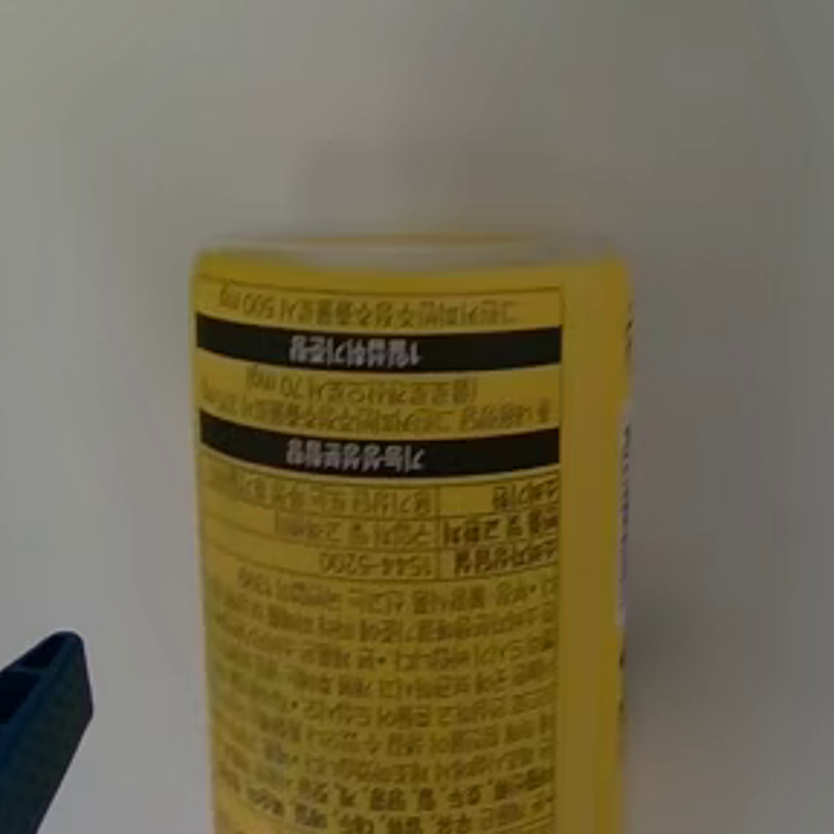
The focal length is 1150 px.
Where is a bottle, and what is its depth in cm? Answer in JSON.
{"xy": [412, 760], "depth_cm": 14.6}
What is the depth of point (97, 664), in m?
0.25
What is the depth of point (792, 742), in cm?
19.0
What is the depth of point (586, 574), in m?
0.15
